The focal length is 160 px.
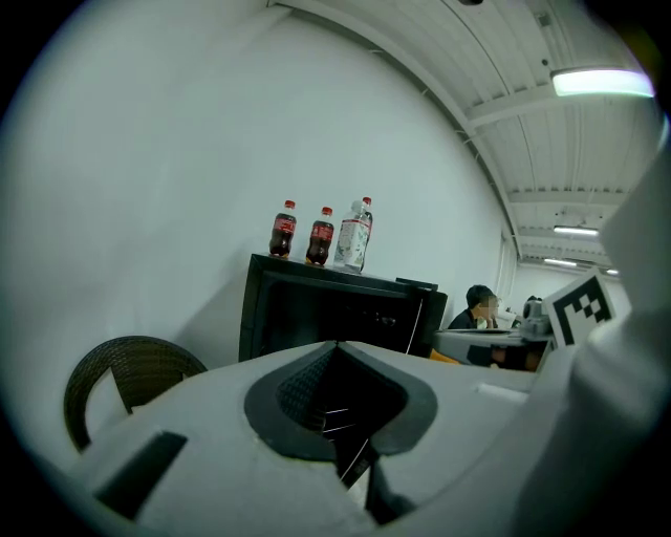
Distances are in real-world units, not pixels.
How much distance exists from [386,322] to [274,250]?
0.35 metres

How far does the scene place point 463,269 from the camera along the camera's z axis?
1.37 meters

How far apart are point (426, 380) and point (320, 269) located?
0.21 meters

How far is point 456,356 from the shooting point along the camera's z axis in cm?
12.5

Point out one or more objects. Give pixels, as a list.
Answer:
- dark wicker chair [126, 373]
- fridge [324, 308]

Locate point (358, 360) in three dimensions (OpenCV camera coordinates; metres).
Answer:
(0.013, 0.054, 0.082)

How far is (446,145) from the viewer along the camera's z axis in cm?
107.3

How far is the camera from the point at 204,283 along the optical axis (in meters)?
0.49

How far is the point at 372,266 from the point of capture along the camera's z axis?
82.3 cm

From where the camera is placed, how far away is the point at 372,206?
2.553ft

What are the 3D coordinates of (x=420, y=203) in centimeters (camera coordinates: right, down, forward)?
(57.0, -41.9, 95.0)

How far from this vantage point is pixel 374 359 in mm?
81

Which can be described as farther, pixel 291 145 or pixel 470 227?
pixel 470 227

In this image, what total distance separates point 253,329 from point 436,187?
140.1 centimetres

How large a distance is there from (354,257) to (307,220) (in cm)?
35.6

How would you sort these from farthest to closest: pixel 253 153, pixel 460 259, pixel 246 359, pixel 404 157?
pixel 460 259 → pixel 404 157 → pixel 253 153 → pixel 246 359

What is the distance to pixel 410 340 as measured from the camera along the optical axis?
35.6cm
